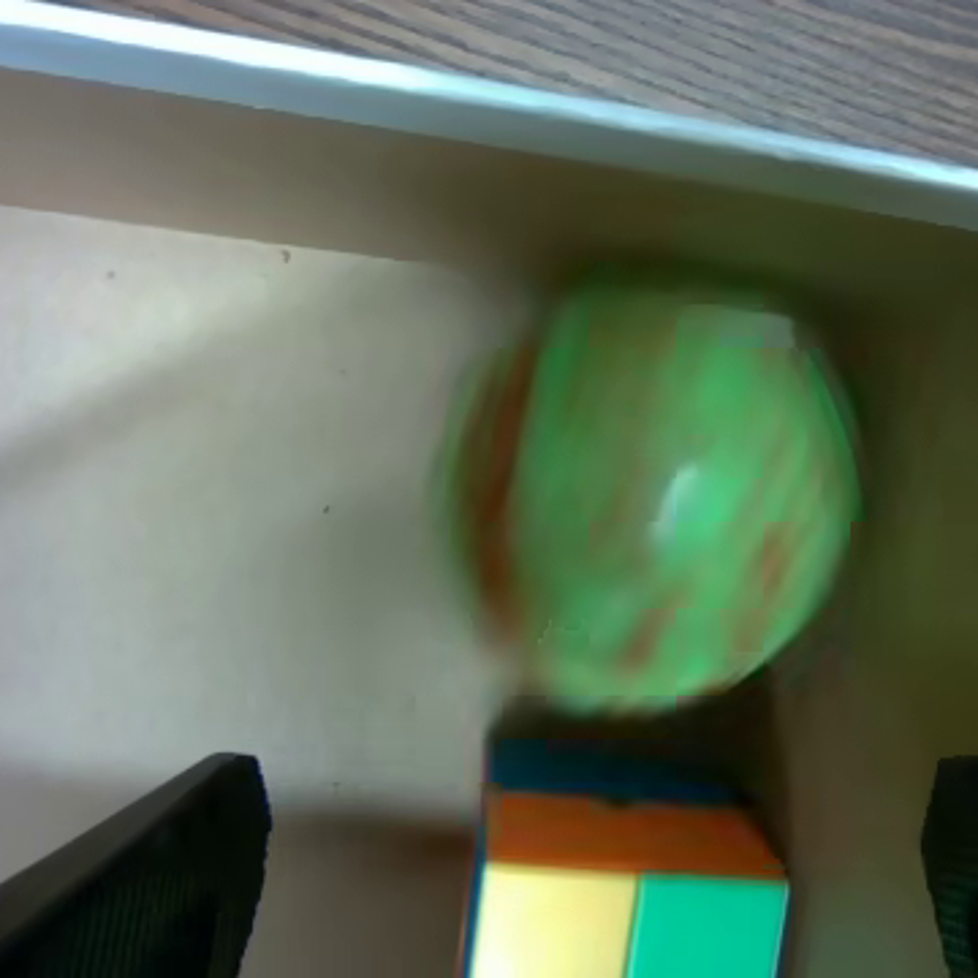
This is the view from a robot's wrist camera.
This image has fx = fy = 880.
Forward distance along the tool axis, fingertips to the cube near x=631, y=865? approx. 2.9cm
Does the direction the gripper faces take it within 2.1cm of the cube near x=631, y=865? no
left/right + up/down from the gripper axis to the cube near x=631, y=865 0.8cm right; 4.1cm down
